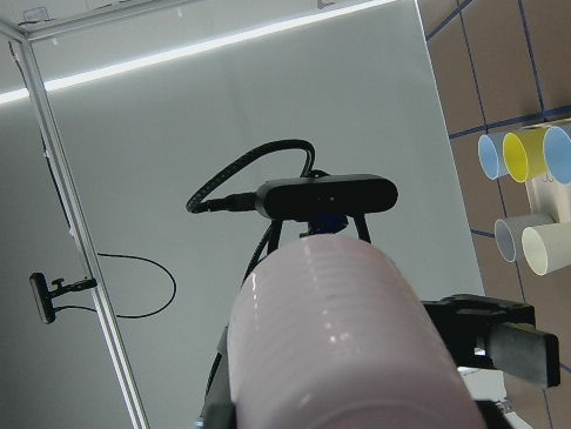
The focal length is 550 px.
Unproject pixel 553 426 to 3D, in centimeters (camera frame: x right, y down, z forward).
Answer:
(58.0, 45.7, 114.1)

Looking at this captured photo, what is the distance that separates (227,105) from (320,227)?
84.25 inches

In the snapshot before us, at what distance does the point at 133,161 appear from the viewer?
2438 mm

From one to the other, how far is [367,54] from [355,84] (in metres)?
0.135

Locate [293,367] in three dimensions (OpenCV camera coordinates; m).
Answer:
(0.002, 0.039, 0.140)

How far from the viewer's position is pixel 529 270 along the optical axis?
41.93 inches

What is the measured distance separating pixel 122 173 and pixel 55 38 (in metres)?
1.147

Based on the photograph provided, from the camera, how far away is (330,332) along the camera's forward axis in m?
0.146

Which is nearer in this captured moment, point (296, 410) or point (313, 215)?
point (296, 410)

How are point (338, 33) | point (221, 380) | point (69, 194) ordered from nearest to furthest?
1. point (221, 380)
2. point (69, 194)
3. point (338, 33)

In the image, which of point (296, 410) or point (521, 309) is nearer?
point (296, 410)

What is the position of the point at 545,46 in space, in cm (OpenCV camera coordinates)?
(38.8, -25.1, 80.4)

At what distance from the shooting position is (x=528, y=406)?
4.173 feet

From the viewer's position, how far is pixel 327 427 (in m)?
0.128

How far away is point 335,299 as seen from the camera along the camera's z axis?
162 millimetres

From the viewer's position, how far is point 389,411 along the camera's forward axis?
0.128 m

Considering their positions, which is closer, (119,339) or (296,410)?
(296,410)

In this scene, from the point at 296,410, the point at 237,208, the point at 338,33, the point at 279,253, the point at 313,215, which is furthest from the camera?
the point at 338,33

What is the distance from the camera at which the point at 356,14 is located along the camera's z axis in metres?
2.380

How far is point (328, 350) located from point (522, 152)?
757 millimetres

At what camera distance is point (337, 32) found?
2.388 m

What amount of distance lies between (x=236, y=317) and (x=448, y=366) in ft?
0.283

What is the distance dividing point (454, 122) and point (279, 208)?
1.025 meters
